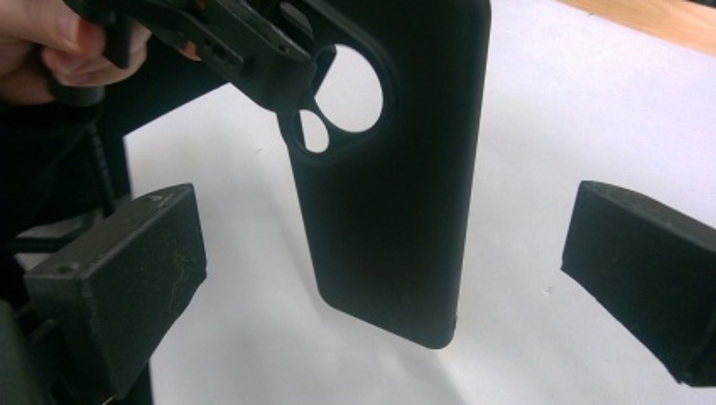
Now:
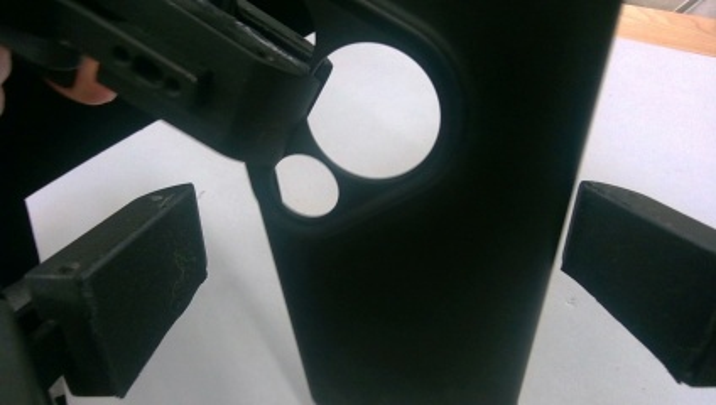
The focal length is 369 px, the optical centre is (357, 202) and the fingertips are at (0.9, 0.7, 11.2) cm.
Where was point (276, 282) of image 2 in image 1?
[298, 208]
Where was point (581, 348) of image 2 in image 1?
[545, 328]
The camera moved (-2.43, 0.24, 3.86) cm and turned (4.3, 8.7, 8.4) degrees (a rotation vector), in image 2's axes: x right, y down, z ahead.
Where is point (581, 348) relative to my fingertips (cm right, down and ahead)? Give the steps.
Match in image 1: (545, 328)
Lens distortion: small
Without the rotation = (545, 328) rotated by (-4.3, -8.7, -8.4) degrees = (500, 326)
Parallax in x = 500 − 581 = -81 px
Pixels from centre = 500 − 357 = 143 px
Depth = (focal length × move right − pixels from centre × move ahead) / parallax = (369 × (-2.43) − 143 × 3.86) / (-81) = (-896.67 − 551.98) / (-81) = -1448.65 / (-81) = 17.9 cm
Right of the camera ≈ 11.0 cm
Down from the camera ≈ 7.2 cm
From the fingertips = (right, down, depth) − fingertips = (11.0, 7.2, 17.9) − (0.9, 0.7, 11.2) = (10.1, 6.5, 6.7) cm
If I closed now, would that point be between the fingertips? no
